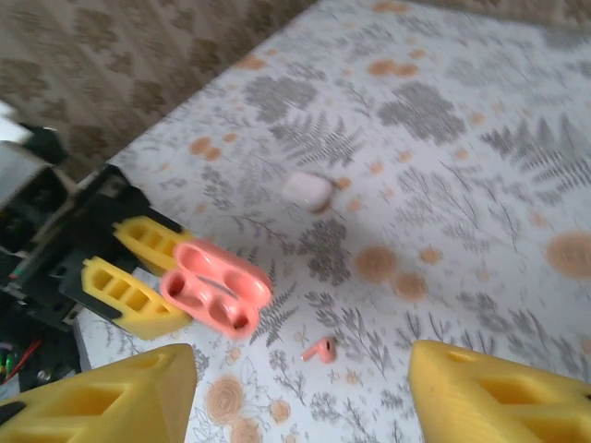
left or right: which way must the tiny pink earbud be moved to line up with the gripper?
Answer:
left
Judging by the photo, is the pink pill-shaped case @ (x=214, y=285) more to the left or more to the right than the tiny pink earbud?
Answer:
left
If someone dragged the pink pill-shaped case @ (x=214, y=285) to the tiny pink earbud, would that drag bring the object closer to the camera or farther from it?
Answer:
farther
